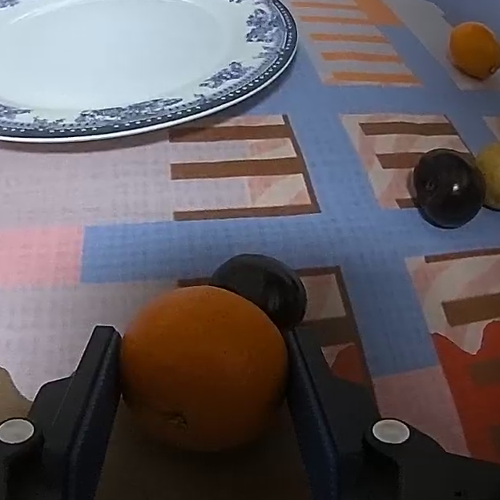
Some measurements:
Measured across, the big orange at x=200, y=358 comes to 3.6 cm.
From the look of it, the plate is 25.3 cm from the camera.
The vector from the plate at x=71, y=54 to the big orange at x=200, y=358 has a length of 20.8 cm.
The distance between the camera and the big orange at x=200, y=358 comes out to 9.6 cm.
